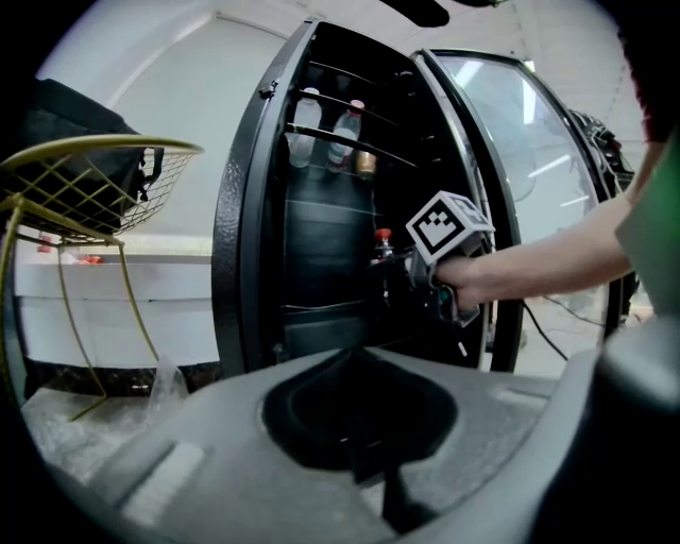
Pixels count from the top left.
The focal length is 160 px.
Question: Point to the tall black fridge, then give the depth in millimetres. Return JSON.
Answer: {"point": [239, 213], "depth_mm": 94}

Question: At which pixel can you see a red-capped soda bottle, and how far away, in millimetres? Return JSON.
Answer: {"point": [383, 237], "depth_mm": 298}

